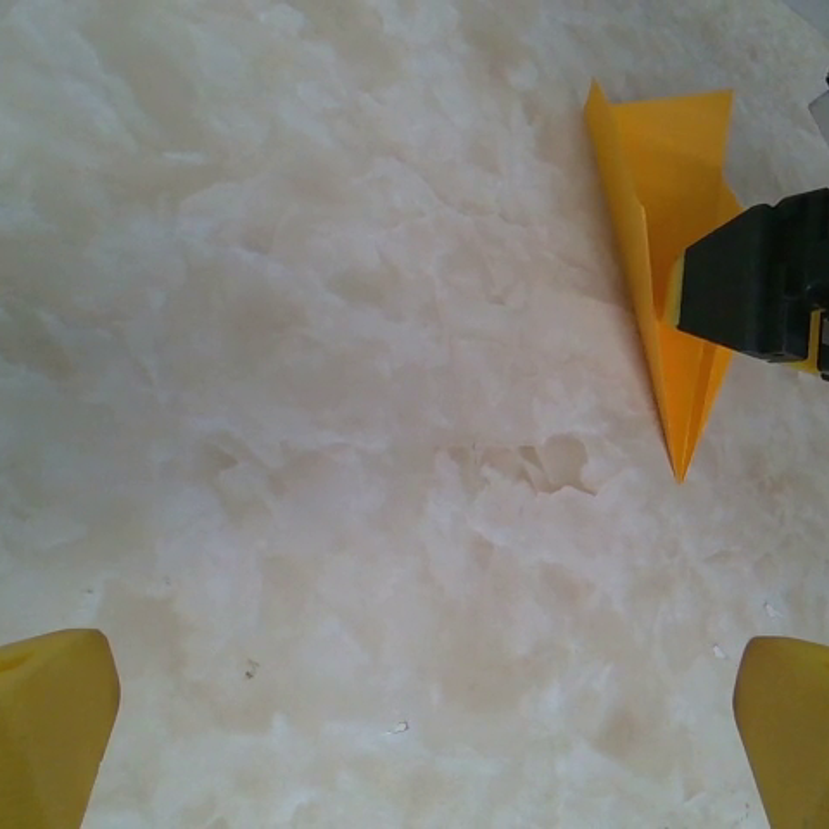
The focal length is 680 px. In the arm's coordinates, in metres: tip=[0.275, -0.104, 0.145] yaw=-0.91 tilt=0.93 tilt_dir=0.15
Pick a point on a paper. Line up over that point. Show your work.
Paper: at (660, 147)
Where the gripper would land: (175, 653)
Error right in the picture ≈ 0.201 m
Error up in the picture ≈ 0.246 m
Picture right, in the arm's axes = (cos(yaw), sin(yaw)) = (cos(-0.91), sin(-0.91)) = (0.614, -0.790)
Picture up, in the arm's axes = (-sin(yaw), cos(yaw)) = (0.790, 0.614)
Move = error right · picture right + error up · picture up = 0.201 · (0.614, -0.790) + 0.246 · (0.790, 0.614) = (0.318, -0.008) m
Target = tip + move = (0.275, -0.104) + (0.318, -0.008) = (0.593, -0.112) m
Length of the move = √(0.318² + (-0.008)²) = 0.318 m
Already lined up (within 0.02 m)? 0.318 ≥ 0.02, so no
